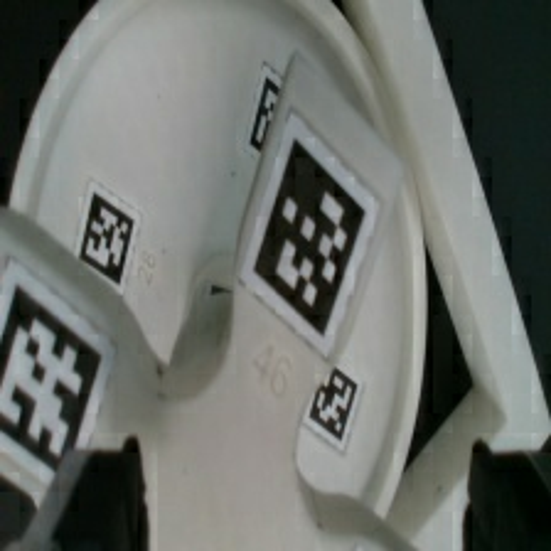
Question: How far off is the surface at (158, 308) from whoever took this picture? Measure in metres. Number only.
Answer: 0.198

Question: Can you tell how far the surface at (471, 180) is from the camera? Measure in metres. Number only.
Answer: 0.184

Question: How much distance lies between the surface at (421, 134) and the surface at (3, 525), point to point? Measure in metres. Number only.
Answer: 0.238

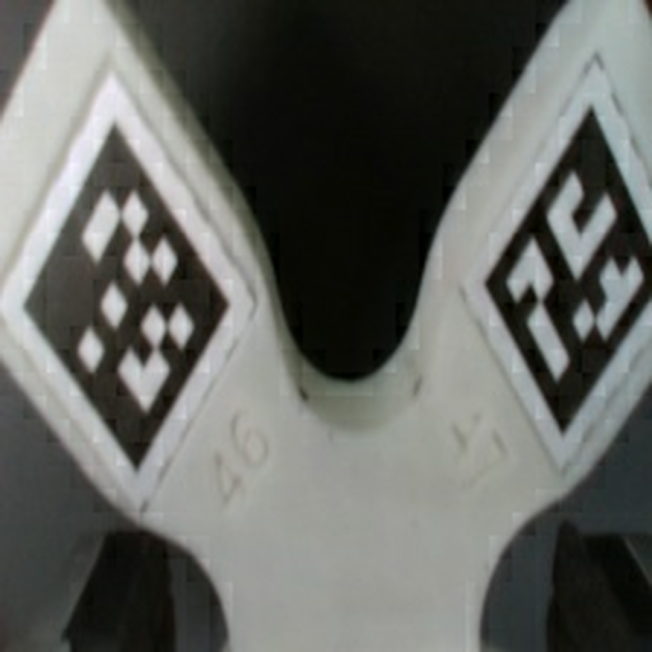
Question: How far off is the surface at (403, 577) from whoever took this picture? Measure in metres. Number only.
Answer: 0.074

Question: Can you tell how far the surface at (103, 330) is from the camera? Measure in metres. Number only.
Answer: 0.064

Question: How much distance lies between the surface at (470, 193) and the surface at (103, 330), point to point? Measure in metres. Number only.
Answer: 0.055

